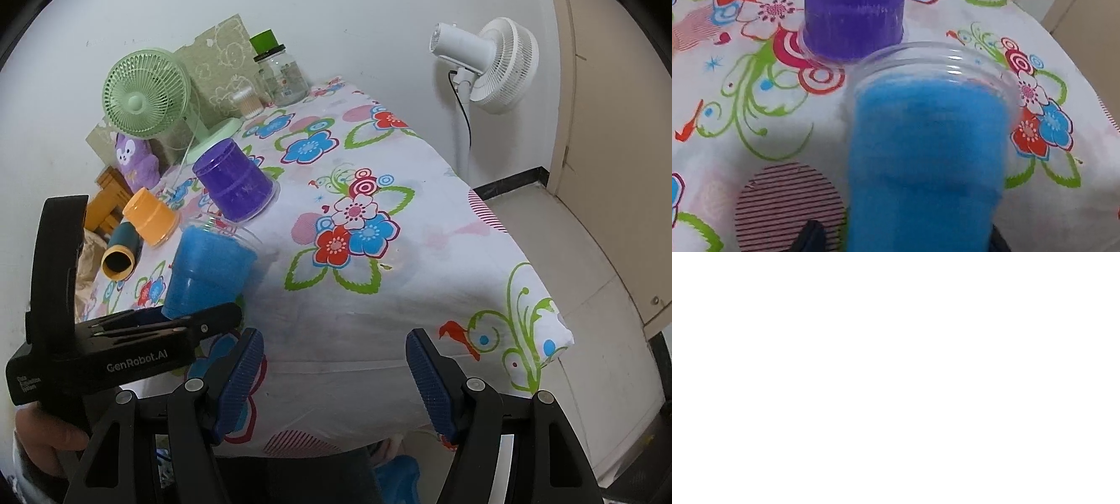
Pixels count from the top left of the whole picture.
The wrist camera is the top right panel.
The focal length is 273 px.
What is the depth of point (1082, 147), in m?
0.178
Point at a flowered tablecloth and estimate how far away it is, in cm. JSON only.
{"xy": [674, 119], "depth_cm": 13.2}
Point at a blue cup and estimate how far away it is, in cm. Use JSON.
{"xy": [927, 177], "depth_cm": 8.7}
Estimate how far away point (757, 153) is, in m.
0.135
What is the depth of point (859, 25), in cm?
13.9
